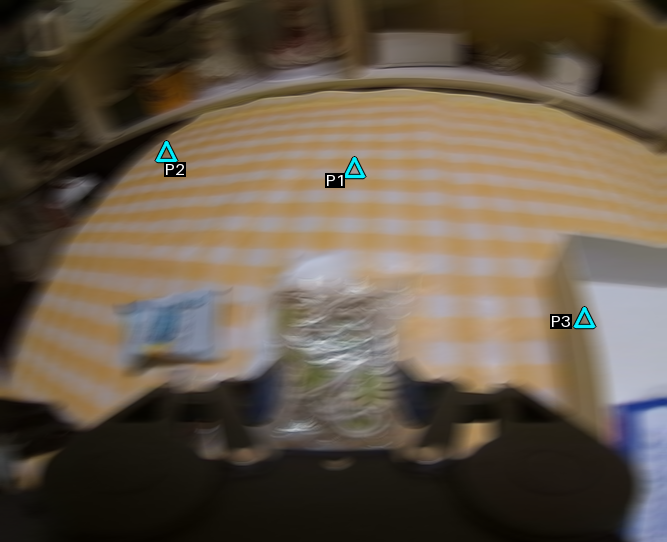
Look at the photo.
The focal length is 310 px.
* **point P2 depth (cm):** 42.5
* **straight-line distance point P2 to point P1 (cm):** 33.7
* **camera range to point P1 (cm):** 32.9
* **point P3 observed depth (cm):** 15.5
